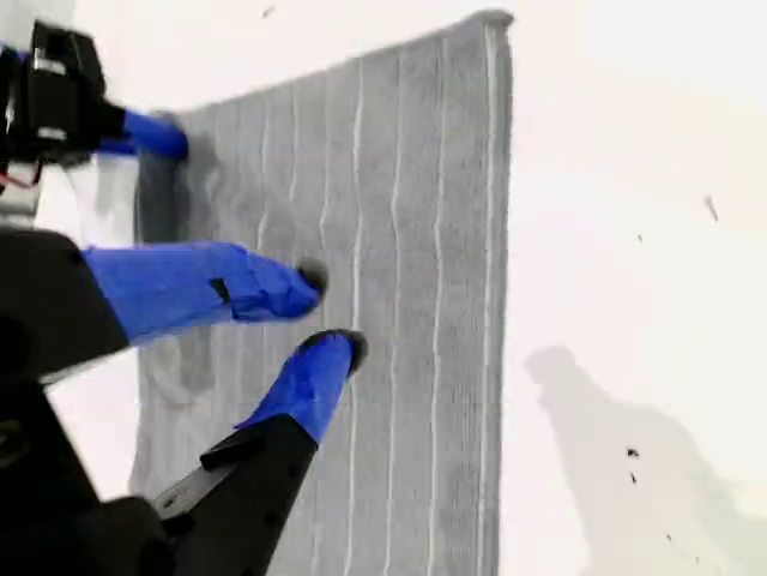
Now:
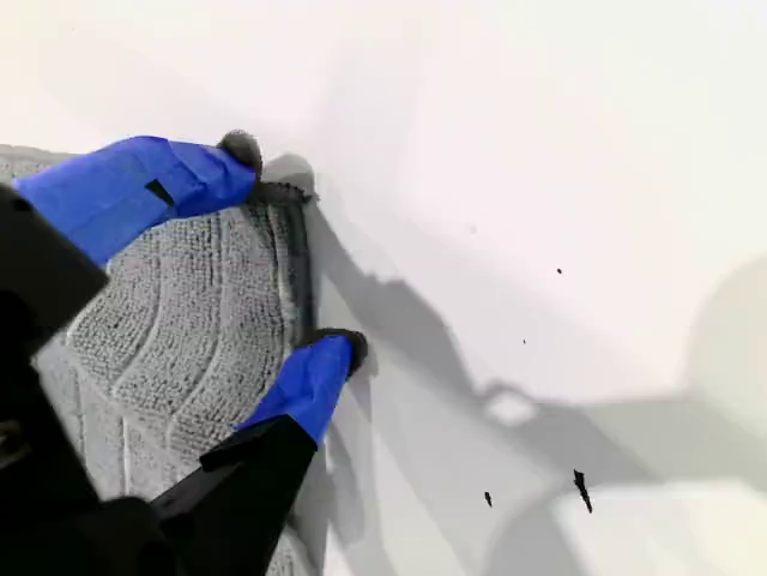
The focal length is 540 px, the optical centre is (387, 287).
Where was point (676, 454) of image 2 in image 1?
out of view
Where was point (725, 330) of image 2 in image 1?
out of view
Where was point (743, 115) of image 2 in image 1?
out of view
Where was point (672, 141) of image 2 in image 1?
out of view
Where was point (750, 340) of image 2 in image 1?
out of view
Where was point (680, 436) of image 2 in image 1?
out of view
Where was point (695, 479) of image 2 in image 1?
out of view
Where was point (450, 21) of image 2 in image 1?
out of view
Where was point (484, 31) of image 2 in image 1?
out of view
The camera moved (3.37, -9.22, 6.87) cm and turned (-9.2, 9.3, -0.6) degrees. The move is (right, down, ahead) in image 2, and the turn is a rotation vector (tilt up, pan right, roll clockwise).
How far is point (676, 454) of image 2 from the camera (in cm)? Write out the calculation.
Same point in image 1: out of view, so can't triangulate
Depth ≈ 9.9 cm
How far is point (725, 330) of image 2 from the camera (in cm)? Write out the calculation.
Same point in image 1: out of view, so can't triangulate
Depth ≈ 9.1 cm
